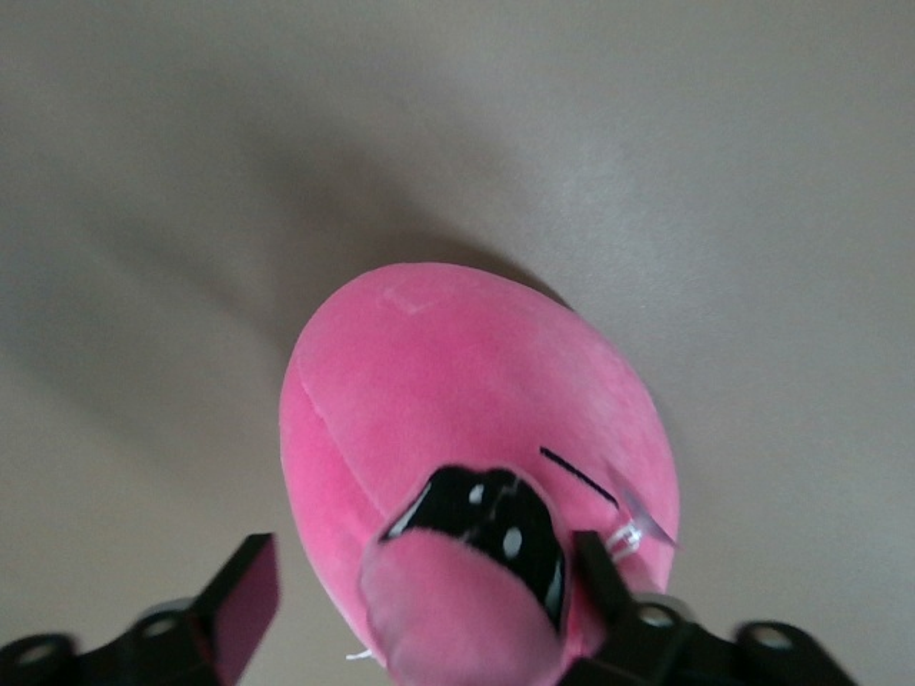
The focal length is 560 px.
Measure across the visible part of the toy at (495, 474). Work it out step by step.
Real size ~ 14.8 cm
Edges: (285, 474), (674, 474)
Apparent size = 674 - 285 = 389 px
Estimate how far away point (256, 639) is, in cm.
13.5
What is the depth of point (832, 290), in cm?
27.8
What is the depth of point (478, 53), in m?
0.251
